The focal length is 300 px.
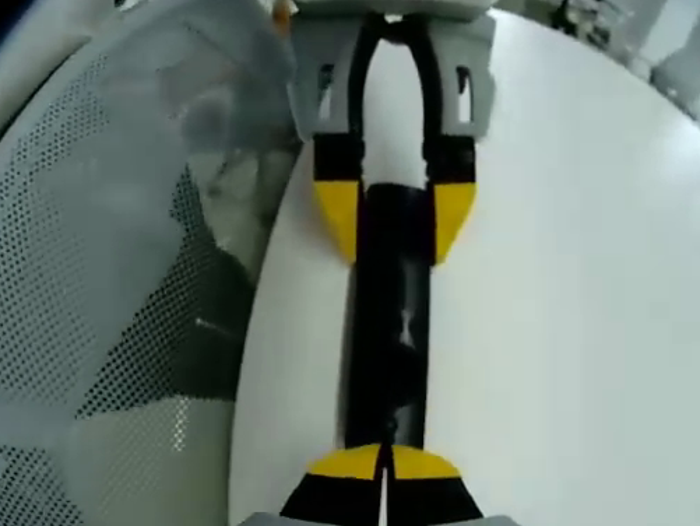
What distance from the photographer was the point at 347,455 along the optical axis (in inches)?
3.37

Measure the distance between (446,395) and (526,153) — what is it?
0.20 m

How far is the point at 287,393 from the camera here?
0.467 ft

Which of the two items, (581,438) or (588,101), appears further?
(588,101)

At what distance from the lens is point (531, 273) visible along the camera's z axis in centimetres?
16.2

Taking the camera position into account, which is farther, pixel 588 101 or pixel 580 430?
pixel 588 101

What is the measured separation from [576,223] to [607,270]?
4.4cm

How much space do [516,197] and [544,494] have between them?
0.661 ft

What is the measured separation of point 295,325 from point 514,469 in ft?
0.49

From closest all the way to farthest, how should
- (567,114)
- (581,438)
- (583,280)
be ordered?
(581,438) → (583,280) → (567,114)

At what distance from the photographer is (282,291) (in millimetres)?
165

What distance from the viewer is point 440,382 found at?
0.14 meters

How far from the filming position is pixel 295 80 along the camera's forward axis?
0.12m

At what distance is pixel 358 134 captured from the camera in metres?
0.14

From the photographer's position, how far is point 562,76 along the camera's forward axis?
27.6 cm

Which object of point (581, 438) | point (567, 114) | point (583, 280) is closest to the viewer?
point (581, 438)

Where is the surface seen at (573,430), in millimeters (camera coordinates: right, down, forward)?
(135, 98, 119)

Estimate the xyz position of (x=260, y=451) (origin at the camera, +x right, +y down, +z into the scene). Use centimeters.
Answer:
(-5.1, 9.8, 13.0)

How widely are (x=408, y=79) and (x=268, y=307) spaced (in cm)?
24.8

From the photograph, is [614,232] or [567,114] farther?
[567,114]

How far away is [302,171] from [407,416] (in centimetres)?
16.7

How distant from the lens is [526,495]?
107 millimetres

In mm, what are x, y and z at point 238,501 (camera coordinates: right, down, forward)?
(-68, 129, 117)
